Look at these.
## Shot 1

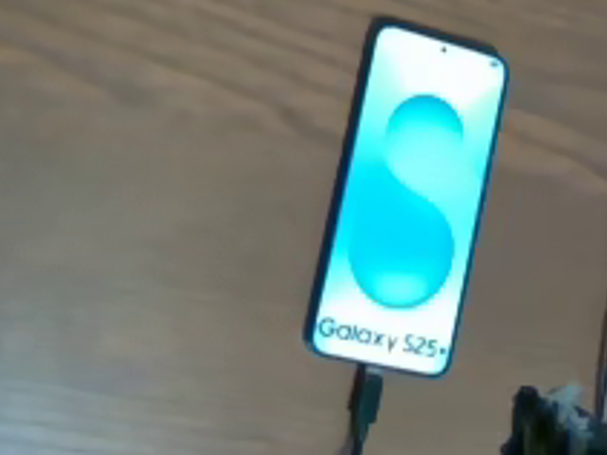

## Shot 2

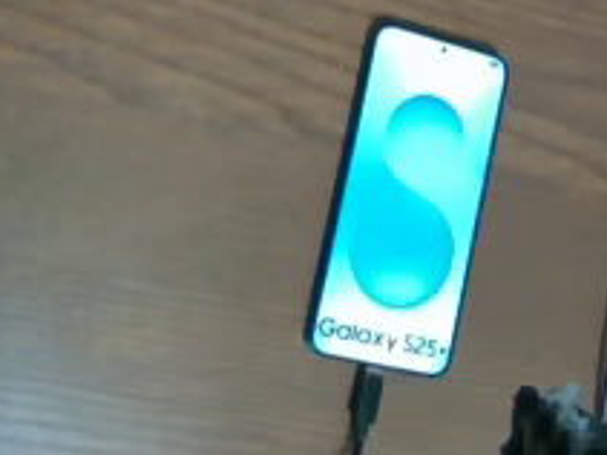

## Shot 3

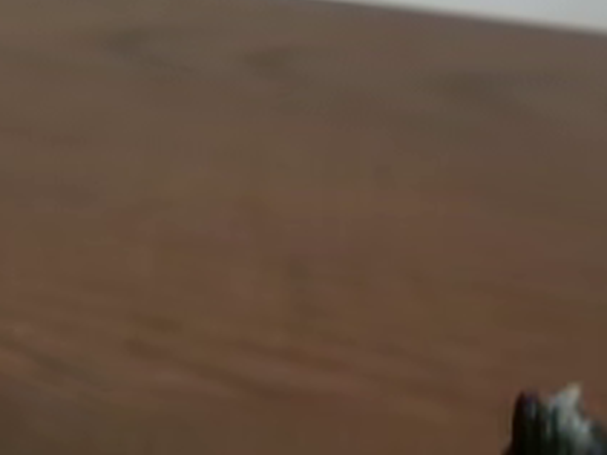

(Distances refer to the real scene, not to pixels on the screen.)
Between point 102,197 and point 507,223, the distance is 18.2 centimetres.
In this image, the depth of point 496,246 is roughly 43.1 centimetres.
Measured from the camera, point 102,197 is 40.0 centimetres away.
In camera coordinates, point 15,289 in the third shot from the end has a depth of 38.6 centimetres.
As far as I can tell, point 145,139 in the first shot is 40.7 centimetres from the camera.
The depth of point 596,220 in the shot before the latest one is 52.1 centimetres.
